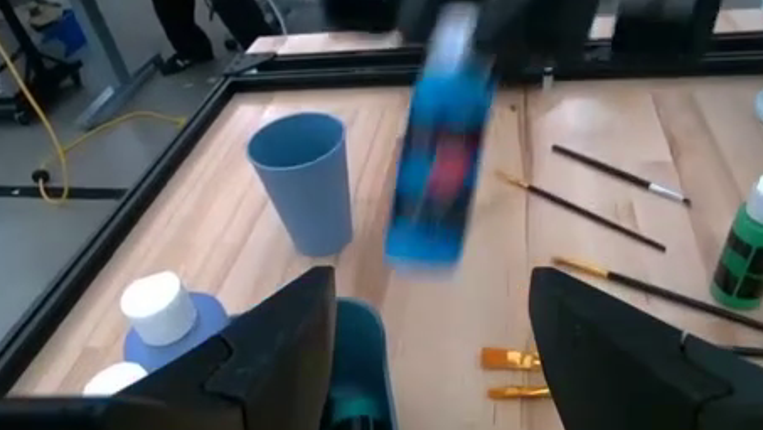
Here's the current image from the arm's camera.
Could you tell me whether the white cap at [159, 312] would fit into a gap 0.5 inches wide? no
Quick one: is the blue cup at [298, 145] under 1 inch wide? no
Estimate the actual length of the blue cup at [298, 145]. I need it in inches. 4.8 inches
